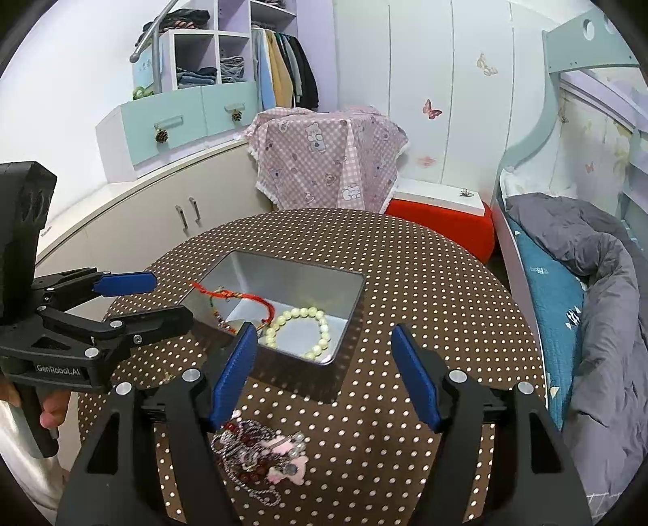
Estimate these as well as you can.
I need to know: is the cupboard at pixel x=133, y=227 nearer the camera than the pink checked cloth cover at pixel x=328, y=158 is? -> Yes
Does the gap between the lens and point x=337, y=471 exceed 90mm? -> Yes
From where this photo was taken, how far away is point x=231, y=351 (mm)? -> 90mm
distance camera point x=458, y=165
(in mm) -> 1344mm
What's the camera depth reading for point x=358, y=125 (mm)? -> 905mm
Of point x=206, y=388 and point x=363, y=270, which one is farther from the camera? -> Point x=363, y=270
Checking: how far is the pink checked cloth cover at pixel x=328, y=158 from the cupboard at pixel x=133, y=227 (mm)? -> 774mm
